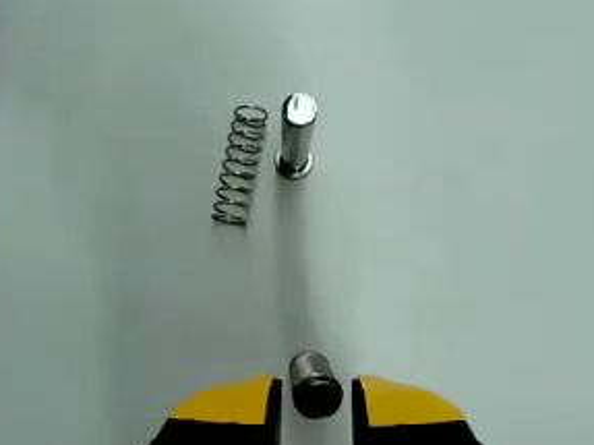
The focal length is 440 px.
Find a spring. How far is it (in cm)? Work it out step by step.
Position in the image: (234, 191)
Edge pixels: (228, 225), (251, 107)
Apparent size = √((251 - 228)² + (225 - 107)²) = 120 px
True size ≈ 5.4 cm
Distance from the camera = focal length × true size / apparent size = 440 × 5.4 / 120 = 19.8 cm
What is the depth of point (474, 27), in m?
0.223
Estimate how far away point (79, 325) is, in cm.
16.3
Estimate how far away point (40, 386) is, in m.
0.153
